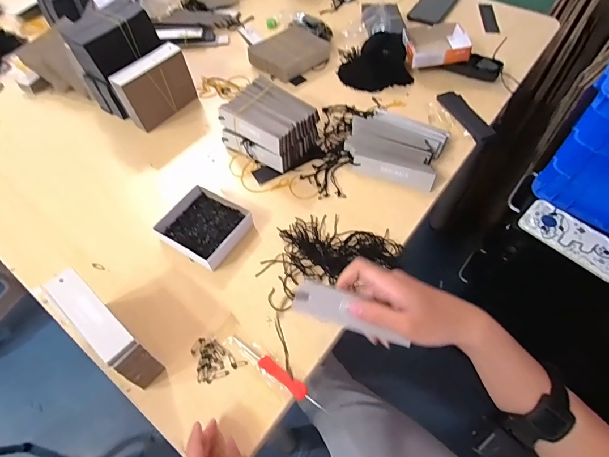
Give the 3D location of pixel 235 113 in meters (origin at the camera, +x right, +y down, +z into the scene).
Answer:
(-0.107, -0.179, 0.568)

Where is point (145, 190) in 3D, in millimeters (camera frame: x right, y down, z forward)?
(-255, -60, 586)

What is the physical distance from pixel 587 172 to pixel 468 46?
305 mm

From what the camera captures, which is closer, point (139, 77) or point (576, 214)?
point (139, 77)

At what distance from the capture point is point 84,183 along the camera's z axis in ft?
1.902

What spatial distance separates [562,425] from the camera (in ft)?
1.070

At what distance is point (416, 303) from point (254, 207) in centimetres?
30.5

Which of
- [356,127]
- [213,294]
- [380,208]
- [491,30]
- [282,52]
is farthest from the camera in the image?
[491,30]

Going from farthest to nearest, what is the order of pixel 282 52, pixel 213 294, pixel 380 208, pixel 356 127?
1. pixel 282 52
2. pixel 356 127
3. pixel 380 208
4. pixel 213 294

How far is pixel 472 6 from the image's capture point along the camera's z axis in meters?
0.857

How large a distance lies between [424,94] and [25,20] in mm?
933

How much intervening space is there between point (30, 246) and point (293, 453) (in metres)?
0.839

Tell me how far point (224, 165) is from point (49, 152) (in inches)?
11.68

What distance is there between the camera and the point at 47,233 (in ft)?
1.751

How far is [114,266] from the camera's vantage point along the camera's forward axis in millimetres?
505

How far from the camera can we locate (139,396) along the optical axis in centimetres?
41.2

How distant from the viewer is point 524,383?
0.337m

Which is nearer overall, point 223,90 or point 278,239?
point 278,239

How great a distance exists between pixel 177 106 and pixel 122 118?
10.4 centimetres

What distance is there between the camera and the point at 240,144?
0.592 m

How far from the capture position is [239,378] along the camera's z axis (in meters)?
0.423

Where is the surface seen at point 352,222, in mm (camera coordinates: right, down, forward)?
(70, -9, 536)

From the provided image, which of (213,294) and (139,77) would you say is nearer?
(213,294)
